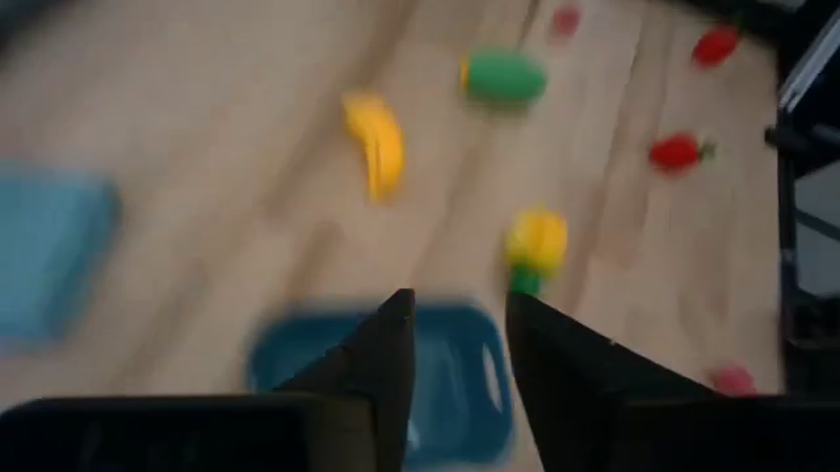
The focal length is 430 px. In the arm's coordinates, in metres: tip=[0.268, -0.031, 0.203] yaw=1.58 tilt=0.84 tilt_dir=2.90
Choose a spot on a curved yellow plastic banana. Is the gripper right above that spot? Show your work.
Curved yellow plastic banana: at (372, 123)
Where the gripper would land: (359, 398)
Error right in the image ≈ -0.007 m (measured parallel to the ground, though from here the point appears right of the landing spot)
Error up in the image ≈ 0.215 m
Image right, in the arm's axes = (cos(yaw), sin(yaw)) = (cos(1.58), sin(1.58)) = (-0.009, 1.000)
Image up, in the arm's axes = (-sin(yaw), cos(yaw)) = (-1.000, -0.009)
Move = error right * image right + error up * image up = -0.007 * (-0.009, 1.000) + 0.215 * (-1.000, -0.009) = (-0.215, -0.009) m
Goal = tip + move = (0.268, -0.031) + (-0.215, -0.009) = (0.053, -0.040) m
Distance to move = sqrt((-0.215)^2 + (-0.009)^2) = 0.215 m
Lined up (within 0.02 m)? 0.215 >= 0.02, so no
